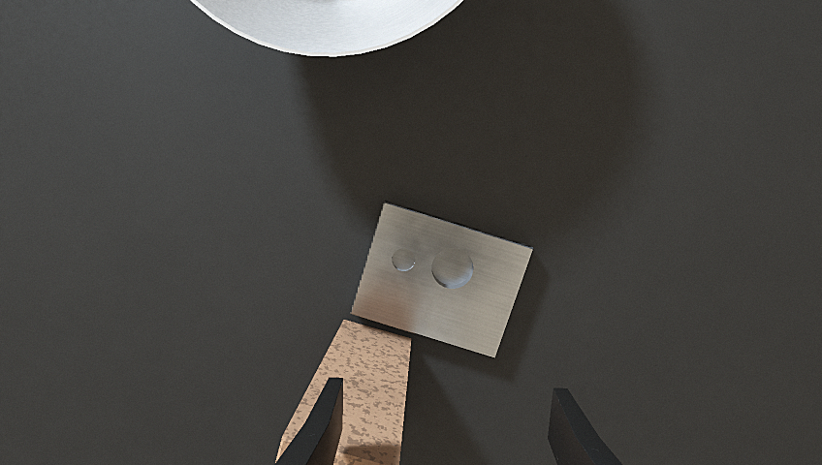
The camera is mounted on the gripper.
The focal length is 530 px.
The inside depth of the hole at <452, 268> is 0.8 cm.
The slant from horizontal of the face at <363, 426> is 90 degrees.
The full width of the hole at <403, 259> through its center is 1.2 cm.
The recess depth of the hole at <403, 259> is 0.3 cm.
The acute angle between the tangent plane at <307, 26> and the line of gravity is 32 degrees.
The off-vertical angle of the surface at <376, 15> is 33 degrees.
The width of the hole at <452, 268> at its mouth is 2.1 cm.
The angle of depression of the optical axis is 82 degrees.
